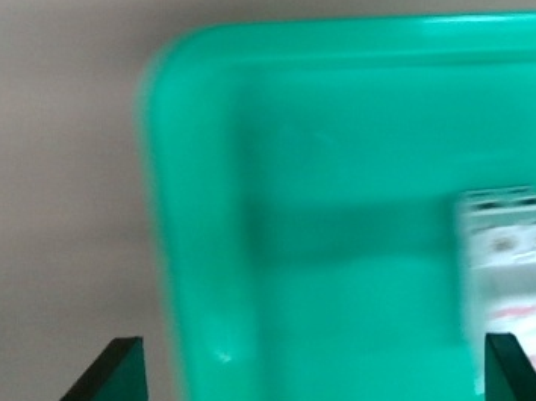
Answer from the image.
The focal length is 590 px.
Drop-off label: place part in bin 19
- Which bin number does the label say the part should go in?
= Bin 19
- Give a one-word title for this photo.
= Tray
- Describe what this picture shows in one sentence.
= A blurry close-up looks down on a shiny green tray on a grey-brown surface, with a whitish object partly in view at the right edge and dark gripper fingertips at the bottom.
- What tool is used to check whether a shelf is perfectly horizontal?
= A spirit level
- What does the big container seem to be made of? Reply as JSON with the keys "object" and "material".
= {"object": "container", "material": "plastic"}
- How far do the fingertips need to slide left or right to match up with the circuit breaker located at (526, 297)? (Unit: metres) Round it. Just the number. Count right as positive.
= 0.07
